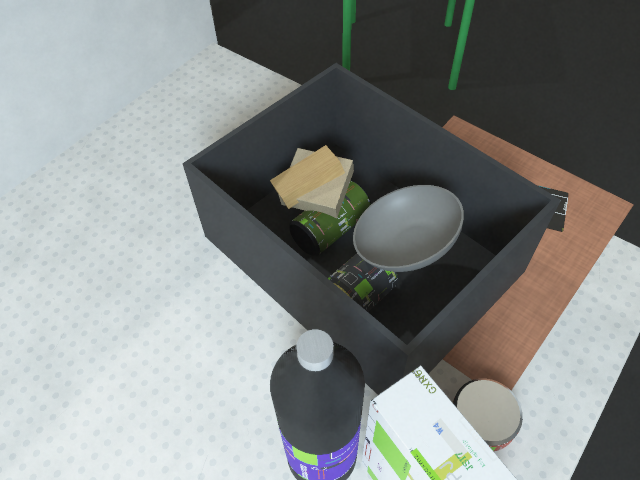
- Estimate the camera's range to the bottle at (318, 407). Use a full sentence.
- The distance between the lens and the bottle at (318, 407) is 0.492 m.
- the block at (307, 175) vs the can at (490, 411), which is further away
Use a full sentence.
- Of the two, the block at (307, 175) and the can at (490, 411), the farther is the block.
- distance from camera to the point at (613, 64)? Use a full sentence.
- The point at (613, 64) is at a depth of 2.105 m.
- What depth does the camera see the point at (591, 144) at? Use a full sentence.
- The point at (591, 144) sits 1.871 m from the camera.
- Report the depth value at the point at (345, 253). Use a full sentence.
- By my estimate, the point at (345, 253) is 0.890 m from the camera.
